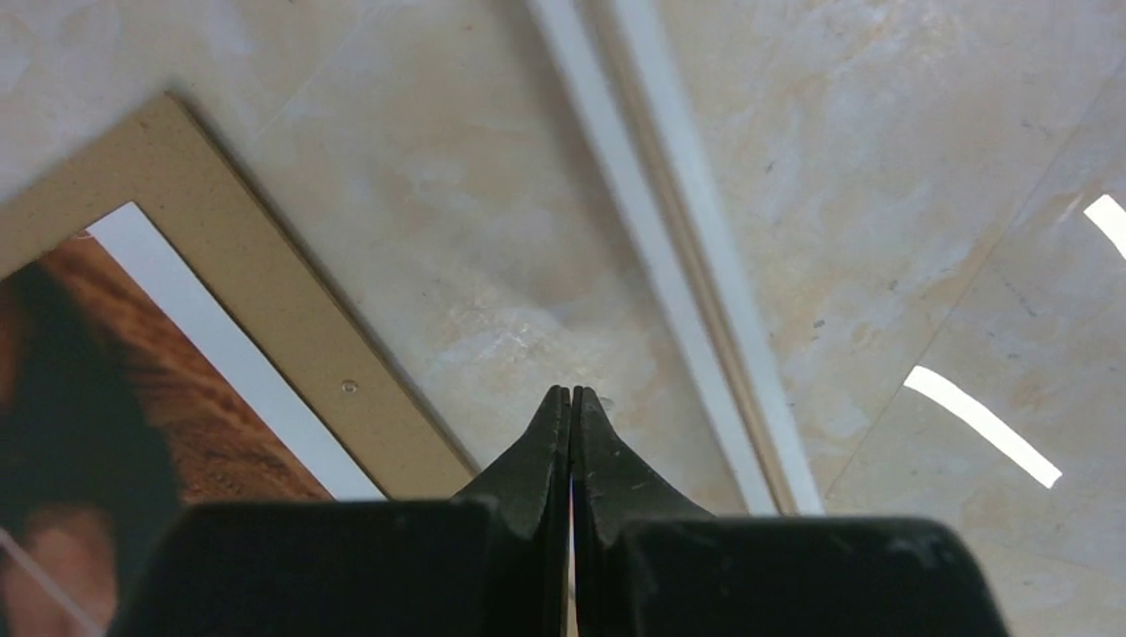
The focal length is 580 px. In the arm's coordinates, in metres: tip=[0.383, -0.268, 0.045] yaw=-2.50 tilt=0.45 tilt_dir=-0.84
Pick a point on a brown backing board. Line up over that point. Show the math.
Brown backing board: at (154, 165)
Where the gripper would land: (576, 351)
Gap right in the picture ≈ -0.109 m
Gap up in the picture ≈ 0.055 m
Picture right, in the arm's axes = (cos(yaw), sin(yaw)) = (cos(-2.50), sin(-2.50)) = (-0.801, -0.598)
Picture up, in the arm's axes = (-sin(yaw), cos(yaw)) = (0.598, -0.801)
Move = gap right × picture right + gap up × picture up = -0.109 × (-0.801, -0.598) + 0.055 × (0.598, -0.801) = (0.120, 0.021) m
New position = tip + move = (0.383, -0.268) + (0.120, 0.021) = (0.503, -0.247) m
Length of the move = √(0.120² + 0.021²) = 0.122 m
Lined up before moving (within 0.02 m)? 0.122 ≥ 0.02, so no
